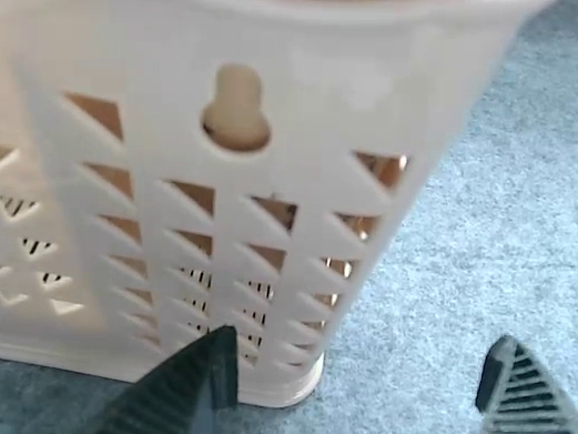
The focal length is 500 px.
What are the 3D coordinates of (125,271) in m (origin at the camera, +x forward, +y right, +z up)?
(0.122, -0.040, -0.013)

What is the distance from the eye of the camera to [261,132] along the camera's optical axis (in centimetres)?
8.1

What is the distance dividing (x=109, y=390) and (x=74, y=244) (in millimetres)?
82

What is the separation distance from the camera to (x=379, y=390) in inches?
7.51

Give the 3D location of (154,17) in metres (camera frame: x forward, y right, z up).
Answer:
(0.066, -0.017, 0.026)

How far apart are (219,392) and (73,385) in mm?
92

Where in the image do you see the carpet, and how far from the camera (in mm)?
(490, 224), 253 mm

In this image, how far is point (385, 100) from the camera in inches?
2.88

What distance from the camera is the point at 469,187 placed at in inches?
10.50

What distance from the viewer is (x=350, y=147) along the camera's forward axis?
3.17 inches

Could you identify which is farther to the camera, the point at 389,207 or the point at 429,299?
the point at 429,299

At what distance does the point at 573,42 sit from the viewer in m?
0.376

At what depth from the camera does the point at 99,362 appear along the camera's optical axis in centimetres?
17.2

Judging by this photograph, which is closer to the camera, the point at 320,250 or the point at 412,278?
the point at 320,250

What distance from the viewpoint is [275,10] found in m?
0.063

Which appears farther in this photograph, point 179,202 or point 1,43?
point 179,202

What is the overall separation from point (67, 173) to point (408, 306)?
159 millimetres

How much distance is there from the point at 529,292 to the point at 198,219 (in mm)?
187
